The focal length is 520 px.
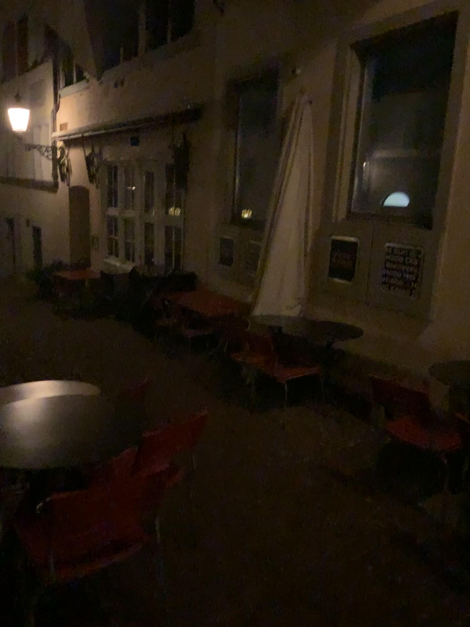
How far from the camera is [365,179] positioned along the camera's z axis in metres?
4.93

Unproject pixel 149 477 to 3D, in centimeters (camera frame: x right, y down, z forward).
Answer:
(-31, 62, 190)

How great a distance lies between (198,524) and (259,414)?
5.47 ft

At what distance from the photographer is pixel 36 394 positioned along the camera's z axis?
2.74m

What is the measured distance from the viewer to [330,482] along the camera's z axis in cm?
333

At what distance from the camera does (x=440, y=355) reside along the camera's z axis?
13.5 ft

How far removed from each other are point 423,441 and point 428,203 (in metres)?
2.17

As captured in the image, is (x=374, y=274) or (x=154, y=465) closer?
(x=154, y=465)

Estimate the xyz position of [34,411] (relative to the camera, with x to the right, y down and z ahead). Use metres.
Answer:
(-0.93, 0.49, 2.42)

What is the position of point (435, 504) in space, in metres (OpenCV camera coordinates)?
(1.15, 1.13, 2.98)

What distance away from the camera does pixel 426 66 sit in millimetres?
4234

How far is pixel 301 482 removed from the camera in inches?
131

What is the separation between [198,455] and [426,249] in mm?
2377

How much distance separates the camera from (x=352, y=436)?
4016mm

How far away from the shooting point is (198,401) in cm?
469

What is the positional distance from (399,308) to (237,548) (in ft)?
8.36

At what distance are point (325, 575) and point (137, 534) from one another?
1008 millimetres

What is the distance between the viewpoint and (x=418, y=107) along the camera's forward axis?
4.36 meters

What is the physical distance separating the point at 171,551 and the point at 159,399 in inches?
84.3
